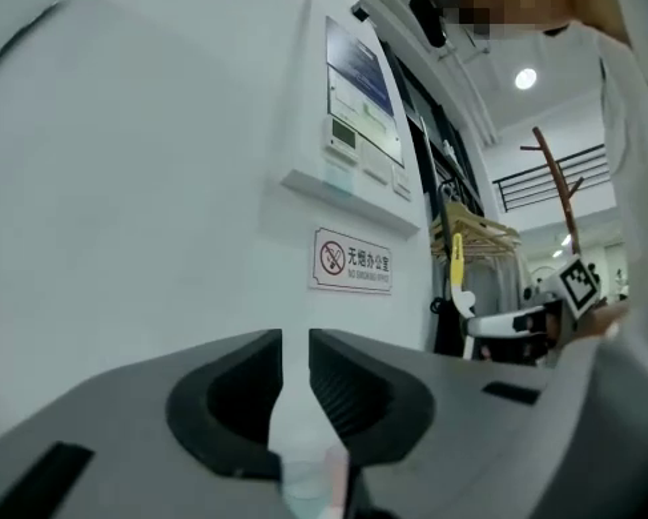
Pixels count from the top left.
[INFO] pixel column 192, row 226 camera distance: 227 mm
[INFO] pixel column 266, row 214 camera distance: 305 mm
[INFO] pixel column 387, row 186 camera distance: 463 mm
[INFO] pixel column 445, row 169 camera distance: 2019 mm
